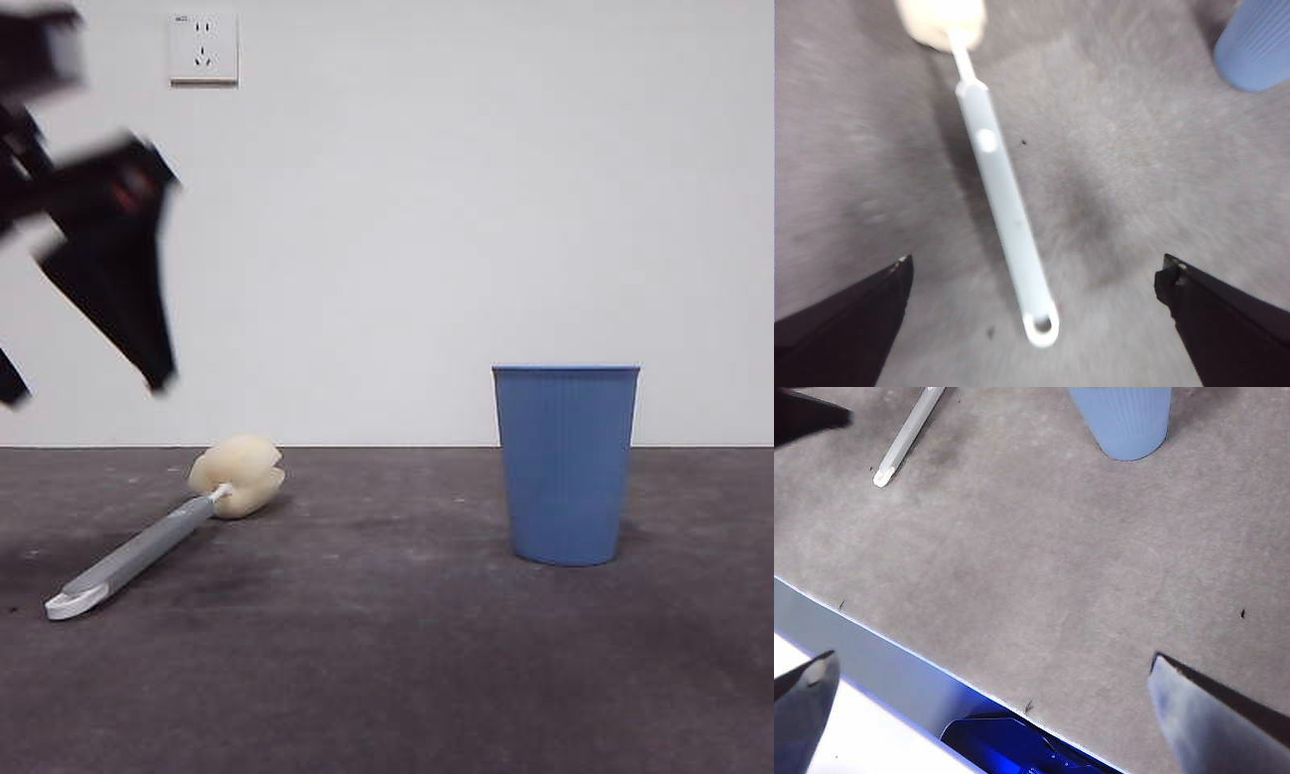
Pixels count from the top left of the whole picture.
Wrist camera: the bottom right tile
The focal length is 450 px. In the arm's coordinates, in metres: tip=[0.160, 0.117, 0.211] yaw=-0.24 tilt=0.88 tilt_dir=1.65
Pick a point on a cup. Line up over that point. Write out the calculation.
Cup: at (1124, 399)
Spot straight below the gripper: (1100, 739)
Error right in the image ≈ 0.048 m
Error up in the image ≈ 0.201 m
Image right, in the arm's axes = (cos(yaw), sin(yaw)) = (cos(-0.24), sin(-0.24)) = (0.971, -0.238)
Image up, in the arm's axes = (-sin(yaw), cos(yaw)) = (0.238, 0.971)
Move = error right · image right + error up · image up = 0.048 · (0.971, -0.238) + 0.201 · (0.238, 0.971) = (0.094, 0.184) m
New position = tip + move = (0.160, 0.117) + (0.094, 0.184) = (0.254, 0.301) m
Length of the move = √(0.094² + 0.184²) = 0.207 m
Already lined up (within 0.02 m)? 0.207 ≥ 0.02, so no
